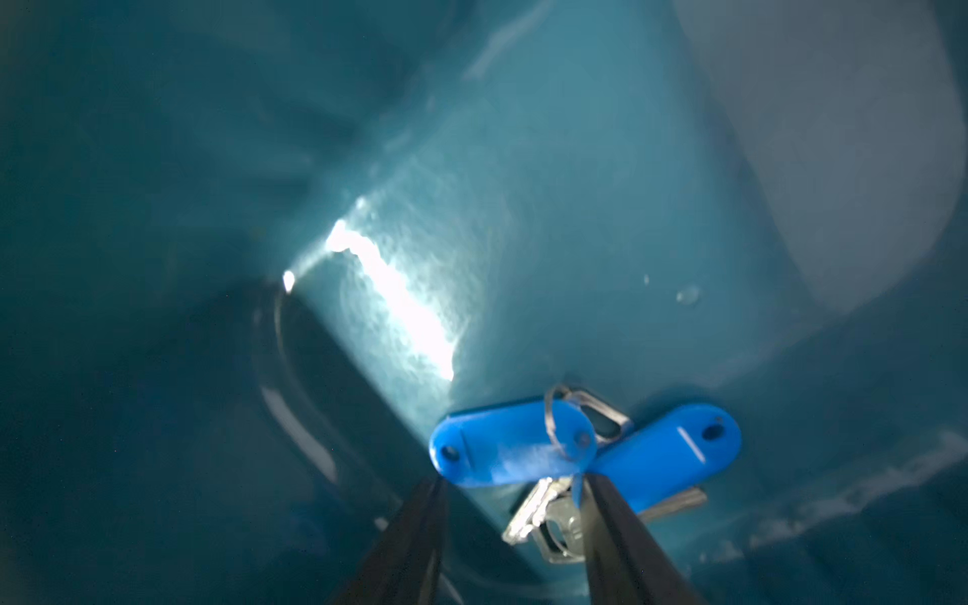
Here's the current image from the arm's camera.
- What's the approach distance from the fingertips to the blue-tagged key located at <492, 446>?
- Roughly 0.7 cm.
